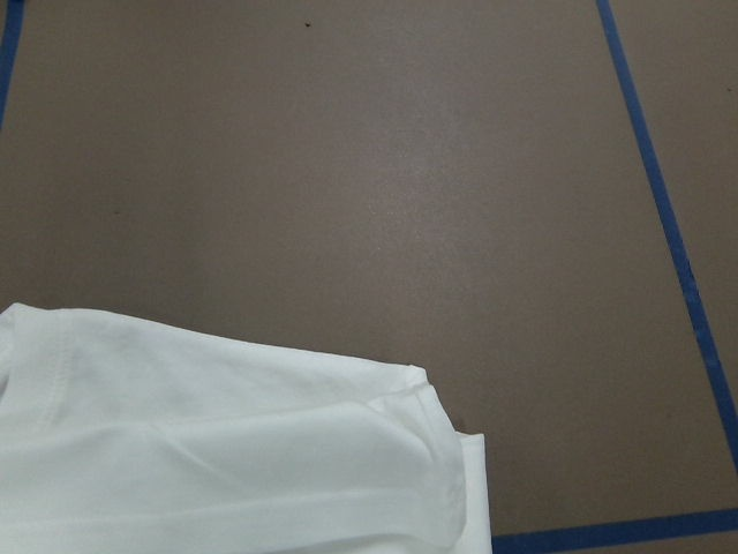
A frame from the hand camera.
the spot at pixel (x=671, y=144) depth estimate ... 13.7 in
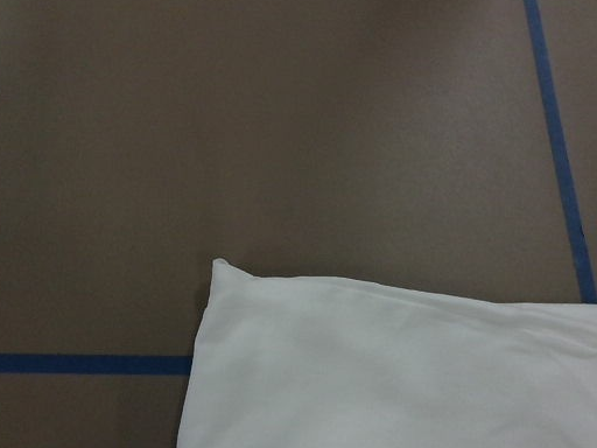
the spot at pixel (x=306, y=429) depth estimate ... 11.0 in
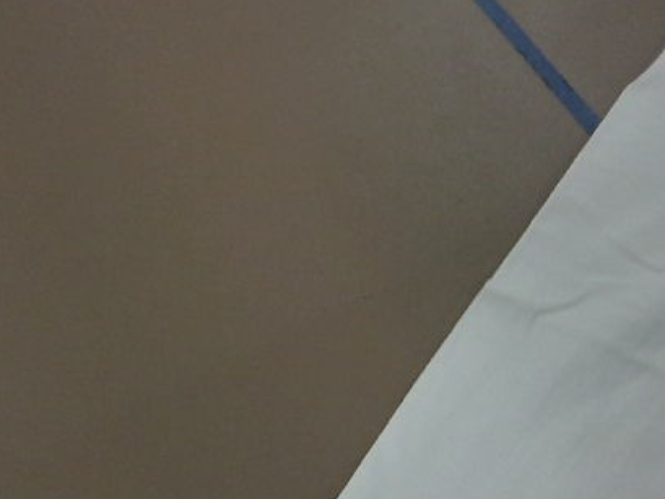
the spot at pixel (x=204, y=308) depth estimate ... 14.1 in
